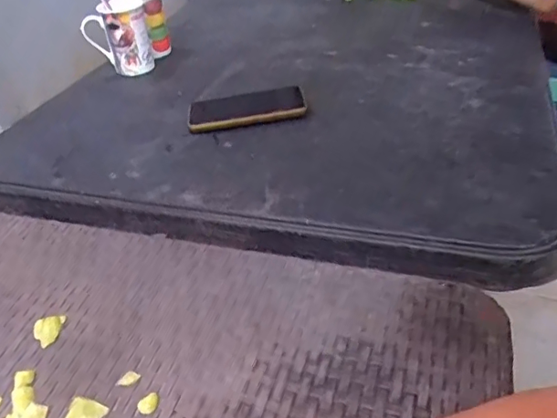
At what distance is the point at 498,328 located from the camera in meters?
0.432

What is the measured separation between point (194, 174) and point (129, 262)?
13.0 centimetres

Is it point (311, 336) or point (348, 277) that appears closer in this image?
point (311, 336)

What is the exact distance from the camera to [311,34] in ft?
3.292

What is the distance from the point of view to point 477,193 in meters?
0.532

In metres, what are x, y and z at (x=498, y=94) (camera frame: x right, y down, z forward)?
(0.283, -0.148, 0.670)

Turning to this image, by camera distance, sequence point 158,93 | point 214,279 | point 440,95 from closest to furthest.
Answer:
point 214,279 < point 440,95 < point 158,93

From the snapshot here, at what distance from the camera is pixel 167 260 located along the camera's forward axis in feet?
1.747

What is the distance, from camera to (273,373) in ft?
1.389

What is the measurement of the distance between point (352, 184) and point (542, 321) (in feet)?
2.719

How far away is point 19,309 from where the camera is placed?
498 mm

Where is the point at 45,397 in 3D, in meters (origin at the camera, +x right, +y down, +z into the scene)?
(-0.191, 0.155, 0.425)

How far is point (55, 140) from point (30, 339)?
0.312 m

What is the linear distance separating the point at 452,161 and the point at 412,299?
191mm

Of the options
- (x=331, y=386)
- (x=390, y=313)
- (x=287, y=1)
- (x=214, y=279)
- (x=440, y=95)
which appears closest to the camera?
(x=331, y=386)

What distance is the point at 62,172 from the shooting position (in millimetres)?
637

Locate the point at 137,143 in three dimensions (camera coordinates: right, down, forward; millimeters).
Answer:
(-188, -87, 689)

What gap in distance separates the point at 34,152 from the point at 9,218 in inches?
3.80

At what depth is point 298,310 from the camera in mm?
467

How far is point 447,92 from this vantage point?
0.704 m

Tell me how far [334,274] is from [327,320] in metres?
0.056

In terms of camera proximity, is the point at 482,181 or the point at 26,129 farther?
the point at 26,129
